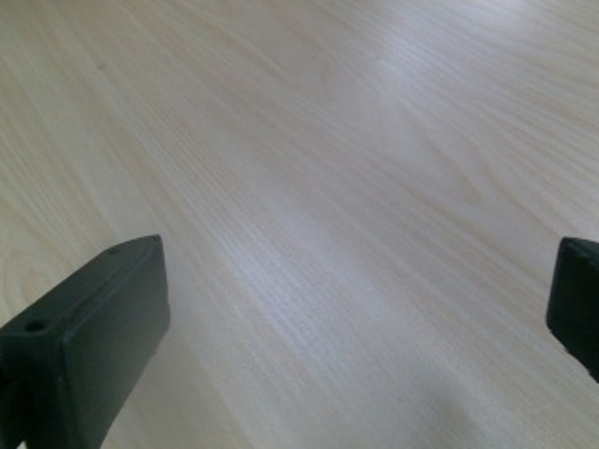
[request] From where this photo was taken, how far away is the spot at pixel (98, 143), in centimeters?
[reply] About 20.7 centimeters
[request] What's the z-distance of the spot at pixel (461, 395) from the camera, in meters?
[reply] About 0.134 meters
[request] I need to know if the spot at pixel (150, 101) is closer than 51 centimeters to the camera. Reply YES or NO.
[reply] YES
